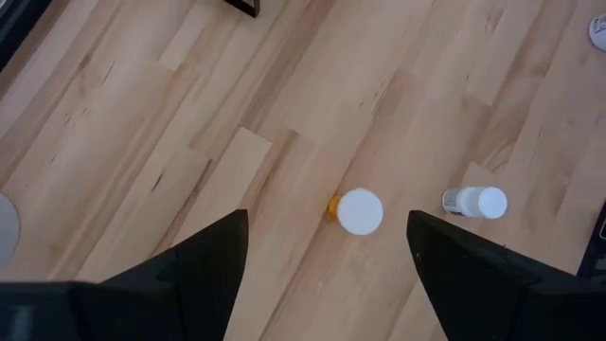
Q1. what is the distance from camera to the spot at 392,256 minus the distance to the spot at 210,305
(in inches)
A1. 11.7

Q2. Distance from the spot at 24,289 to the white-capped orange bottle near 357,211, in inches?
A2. 10.9

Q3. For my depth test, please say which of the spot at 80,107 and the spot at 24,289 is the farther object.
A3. spot at 80,107

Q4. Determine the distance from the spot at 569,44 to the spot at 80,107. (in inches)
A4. 25.0

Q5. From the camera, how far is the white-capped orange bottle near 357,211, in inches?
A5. 11.8

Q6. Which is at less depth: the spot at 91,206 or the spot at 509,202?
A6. spot at 91,206

